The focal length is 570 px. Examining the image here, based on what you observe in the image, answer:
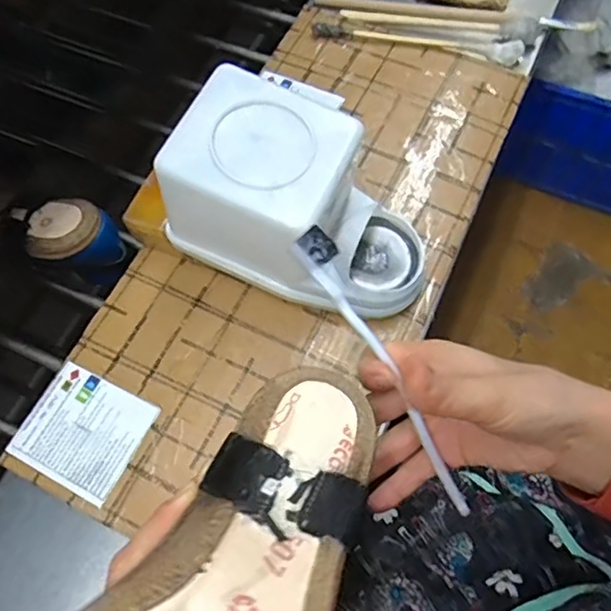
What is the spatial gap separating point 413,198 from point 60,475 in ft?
1.14

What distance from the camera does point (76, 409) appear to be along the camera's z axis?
0.42 metres

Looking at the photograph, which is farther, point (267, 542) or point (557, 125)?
point (557, 125)

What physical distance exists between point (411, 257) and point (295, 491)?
24.2cm

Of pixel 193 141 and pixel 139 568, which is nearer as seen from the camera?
pixel 139 568

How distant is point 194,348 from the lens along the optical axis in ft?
1.42

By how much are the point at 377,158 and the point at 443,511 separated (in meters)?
0.30

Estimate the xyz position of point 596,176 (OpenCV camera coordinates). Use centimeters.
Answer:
(66.4, -29.4, 129.6)

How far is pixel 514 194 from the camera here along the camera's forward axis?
4.512 feet

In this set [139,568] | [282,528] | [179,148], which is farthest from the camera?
[179,148]

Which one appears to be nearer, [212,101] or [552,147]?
[212,101]

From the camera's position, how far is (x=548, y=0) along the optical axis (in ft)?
1.88

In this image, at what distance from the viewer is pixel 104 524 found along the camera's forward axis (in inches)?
15.10

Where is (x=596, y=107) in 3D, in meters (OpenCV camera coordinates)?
(0.591, -0.401, 1.149)

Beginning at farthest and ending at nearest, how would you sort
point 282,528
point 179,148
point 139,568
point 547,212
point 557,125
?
point 547,212, point 557,125, point 179,148, point 282,528, point 139,568

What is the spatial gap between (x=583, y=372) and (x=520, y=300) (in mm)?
203

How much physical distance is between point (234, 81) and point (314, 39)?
0.22m

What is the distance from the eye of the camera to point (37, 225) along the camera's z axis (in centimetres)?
47.5

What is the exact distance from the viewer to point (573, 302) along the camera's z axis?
4.205 feet

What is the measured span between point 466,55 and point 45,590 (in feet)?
1.83

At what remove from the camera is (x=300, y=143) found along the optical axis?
36.1 cm

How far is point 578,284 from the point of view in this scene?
1.30m

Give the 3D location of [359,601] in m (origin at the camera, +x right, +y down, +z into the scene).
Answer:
(0.041, 0.224, 0.428)
